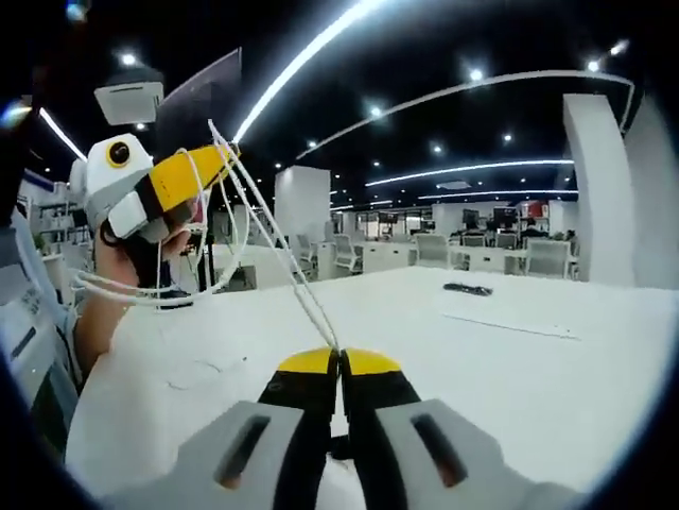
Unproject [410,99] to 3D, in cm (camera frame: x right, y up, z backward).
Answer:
(101.9, 217.7, -253.8)

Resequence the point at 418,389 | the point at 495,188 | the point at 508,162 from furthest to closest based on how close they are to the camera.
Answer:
1. the point at 495,188
2. the point at 508,162
3. the point at 418,389

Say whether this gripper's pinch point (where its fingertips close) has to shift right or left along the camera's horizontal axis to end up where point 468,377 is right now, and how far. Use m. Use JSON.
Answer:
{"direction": "right", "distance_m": 0.133}

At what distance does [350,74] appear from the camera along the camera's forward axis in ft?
7.041

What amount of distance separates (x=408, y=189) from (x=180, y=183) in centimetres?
581.4

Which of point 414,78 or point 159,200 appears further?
point 414,78

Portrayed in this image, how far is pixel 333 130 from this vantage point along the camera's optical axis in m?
3.580

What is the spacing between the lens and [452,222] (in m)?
5.251

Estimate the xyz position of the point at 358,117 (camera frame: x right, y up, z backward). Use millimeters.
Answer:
(316, 2180, -3156)

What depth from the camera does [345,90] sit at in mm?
2494

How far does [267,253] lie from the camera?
2.076 meters

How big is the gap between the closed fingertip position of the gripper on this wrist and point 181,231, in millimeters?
154

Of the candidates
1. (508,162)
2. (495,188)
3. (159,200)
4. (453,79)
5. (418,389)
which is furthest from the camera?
(495,188)

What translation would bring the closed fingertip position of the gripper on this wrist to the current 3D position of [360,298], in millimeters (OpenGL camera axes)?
(43, -58, -421)

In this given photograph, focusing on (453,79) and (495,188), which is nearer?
(453,79)

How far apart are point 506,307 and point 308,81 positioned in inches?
122.04

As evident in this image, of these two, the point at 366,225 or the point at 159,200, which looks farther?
the point at 366,225

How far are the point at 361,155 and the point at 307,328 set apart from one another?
4.907 m

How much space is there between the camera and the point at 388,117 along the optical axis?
3.162 meters

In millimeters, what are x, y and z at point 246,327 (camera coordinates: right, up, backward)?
(-157, -129, -346)

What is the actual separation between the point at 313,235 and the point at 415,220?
2594 millimetres

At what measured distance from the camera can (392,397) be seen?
65 millimetres

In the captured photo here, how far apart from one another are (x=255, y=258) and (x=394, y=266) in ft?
5.398

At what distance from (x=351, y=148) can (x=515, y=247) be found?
3788mm

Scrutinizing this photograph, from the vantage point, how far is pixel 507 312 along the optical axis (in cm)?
35.4

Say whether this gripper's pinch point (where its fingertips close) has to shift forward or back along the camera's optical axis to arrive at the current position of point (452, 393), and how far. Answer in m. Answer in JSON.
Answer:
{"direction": "forward", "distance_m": 0.042}

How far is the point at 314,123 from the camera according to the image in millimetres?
3366
